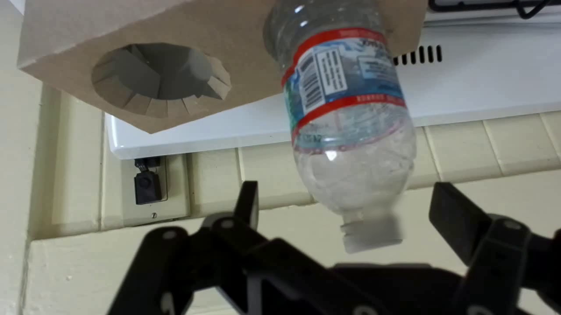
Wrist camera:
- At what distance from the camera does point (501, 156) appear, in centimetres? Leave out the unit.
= 41.3
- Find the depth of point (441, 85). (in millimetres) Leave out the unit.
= 378
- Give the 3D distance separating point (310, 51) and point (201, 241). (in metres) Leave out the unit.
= 0.108
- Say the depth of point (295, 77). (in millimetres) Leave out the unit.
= 171
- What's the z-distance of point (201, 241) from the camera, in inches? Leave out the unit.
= 4.4
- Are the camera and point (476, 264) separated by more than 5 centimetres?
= yep
